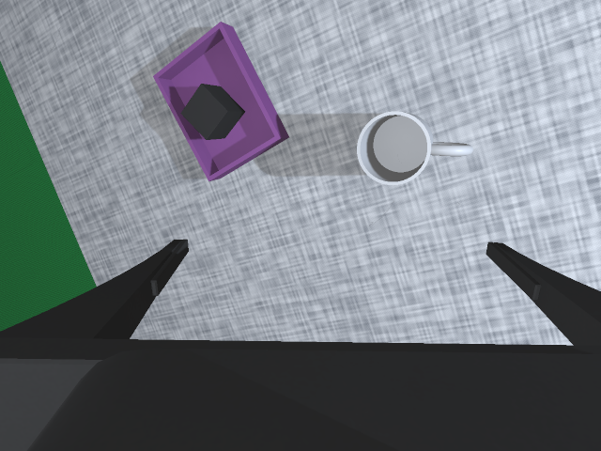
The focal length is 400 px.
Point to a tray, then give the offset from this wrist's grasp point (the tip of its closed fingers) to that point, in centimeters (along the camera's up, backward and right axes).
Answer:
(227, 75), offset (18.7, -35.2, -9.9)

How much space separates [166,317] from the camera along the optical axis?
610 mm

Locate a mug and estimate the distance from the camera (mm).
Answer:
(400,147), 434 mm

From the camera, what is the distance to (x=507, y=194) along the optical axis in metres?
0.414

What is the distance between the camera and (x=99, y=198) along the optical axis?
0.598 m

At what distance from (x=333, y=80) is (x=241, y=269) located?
269 mm

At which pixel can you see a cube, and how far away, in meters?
[212,112], 0.450 meters

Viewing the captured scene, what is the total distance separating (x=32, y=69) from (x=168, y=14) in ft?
0.812

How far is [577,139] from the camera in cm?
38.2

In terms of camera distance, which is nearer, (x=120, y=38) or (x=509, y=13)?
(x=509, y=13)

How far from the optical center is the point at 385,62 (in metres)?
0.422

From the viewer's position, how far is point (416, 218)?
450mm

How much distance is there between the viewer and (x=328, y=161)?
0.468 meters

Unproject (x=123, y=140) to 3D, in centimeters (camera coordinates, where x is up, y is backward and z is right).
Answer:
(11.8, -55.8, -24.7)

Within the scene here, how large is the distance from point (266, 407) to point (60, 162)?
2.213 feet

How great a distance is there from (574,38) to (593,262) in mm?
216

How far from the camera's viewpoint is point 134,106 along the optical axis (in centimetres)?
53.8

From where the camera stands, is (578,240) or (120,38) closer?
(578,240)

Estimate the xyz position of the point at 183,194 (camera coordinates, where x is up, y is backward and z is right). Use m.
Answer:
(0.042, -0.546, -0.160)

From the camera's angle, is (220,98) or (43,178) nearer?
(220,98)
